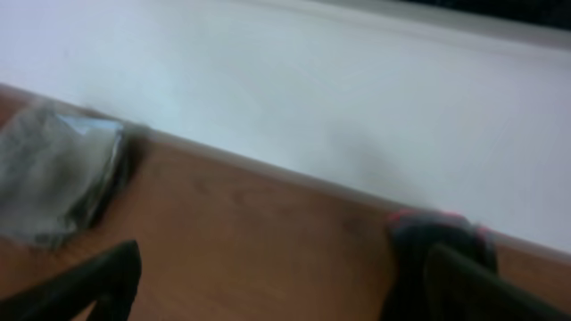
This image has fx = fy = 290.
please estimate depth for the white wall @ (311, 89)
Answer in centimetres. Depth: 49.5 cm.
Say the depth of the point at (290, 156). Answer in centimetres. The camera is 62.5 cm from the point at (290, 156).
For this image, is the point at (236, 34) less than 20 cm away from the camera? nope
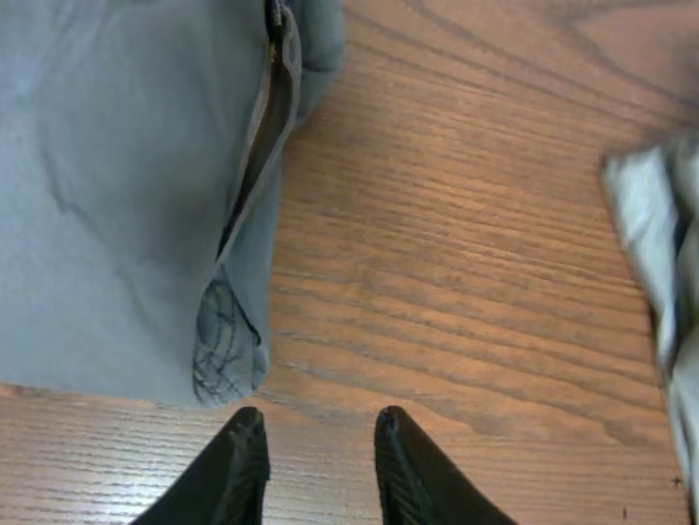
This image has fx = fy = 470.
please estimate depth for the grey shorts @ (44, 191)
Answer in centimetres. Depth: 15.3 cm.
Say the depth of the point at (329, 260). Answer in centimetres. The camera is 24.2 cm from the point at (329, 260).
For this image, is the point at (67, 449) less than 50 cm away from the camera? yep
